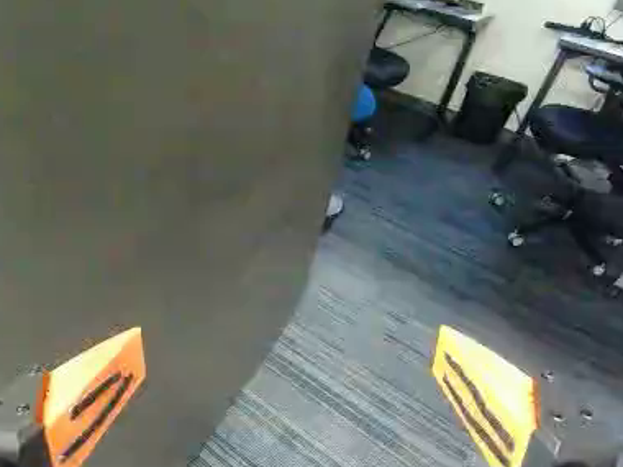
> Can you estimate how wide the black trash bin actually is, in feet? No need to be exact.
About 1 ft.
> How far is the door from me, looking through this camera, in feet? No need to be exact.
Roughly 1 ft from the viewpoint.
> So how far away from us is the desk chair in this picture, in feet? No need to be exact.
Roughly 5 ft.
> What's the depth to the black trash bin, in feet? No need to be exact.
Looks like 9 ft.
